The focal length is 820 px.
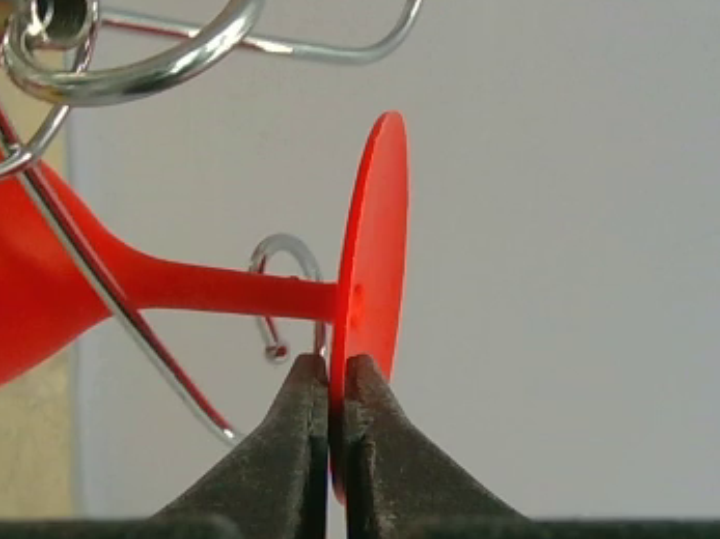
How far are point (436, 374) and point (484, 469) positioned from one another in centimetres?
6.7

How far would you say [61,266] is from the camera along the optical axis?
155 millimetres

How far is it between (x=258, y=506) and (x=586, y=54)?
388mm

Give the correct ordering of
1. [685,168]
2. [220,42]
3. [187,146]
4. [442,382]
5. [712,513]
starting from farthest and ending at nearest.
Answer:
[187,146] > [442,382] > [712,513] > [685,168] > [220,42]

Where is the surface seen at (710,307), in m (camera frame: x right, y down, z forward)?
(0.181, 0.020, 0.424)

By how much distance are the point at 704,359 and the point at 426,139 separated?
19.2cm

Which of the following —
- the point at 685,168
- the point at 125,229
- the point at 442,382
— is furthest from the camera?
the point at 125,229

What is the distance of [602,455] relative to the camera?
471 mm

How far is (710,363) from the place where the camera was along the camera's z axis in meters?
0.43

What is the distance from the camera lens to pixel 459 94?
17.94 inches

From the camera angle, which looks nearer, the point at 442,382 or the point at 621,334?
the point at 621,334

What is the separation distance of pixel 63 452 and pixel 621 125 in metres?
0.47

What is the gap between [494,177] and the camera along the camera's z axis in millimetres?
458

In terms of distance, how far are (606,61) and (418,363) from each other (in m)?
0.21

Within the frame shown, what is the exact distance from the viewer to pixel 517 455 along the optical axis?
49.6cm

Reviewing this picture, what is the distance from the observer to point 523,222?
45.8 cm

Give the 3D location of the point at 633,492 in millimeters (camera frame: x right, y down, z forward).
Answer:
(156, 128, 467)

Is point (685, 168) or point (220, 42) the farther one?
point (685, 168)

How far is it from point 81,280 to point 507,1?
13.28 inches

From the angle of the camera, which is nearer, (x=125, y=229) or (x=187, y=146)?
(x=187, y=146)

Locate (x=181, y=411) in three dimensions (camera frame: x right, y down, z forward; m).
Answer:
(-0.134, 0.107, 0.607)

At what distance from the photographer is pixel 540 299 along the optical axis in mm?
465

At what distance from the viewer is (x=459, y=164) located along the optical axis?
18.35 inches
